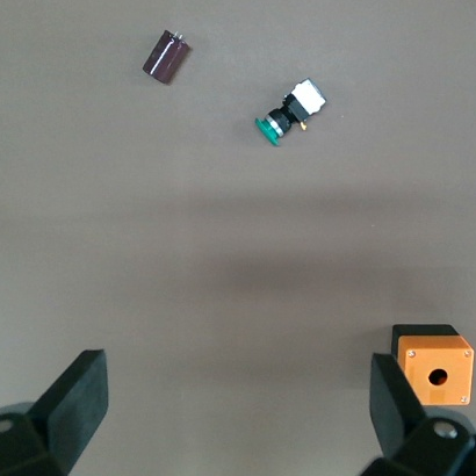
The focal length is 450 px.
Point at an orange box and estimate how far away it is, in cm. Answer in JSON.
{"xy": [435, 362], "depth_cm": 51.1}
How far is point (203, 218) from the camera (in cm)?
54.6
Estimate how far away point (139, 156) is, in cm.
53.3
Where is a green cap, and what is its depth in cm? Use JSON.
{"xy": [262, 124], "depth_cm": 50.4}
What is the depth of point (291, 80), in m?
0.52
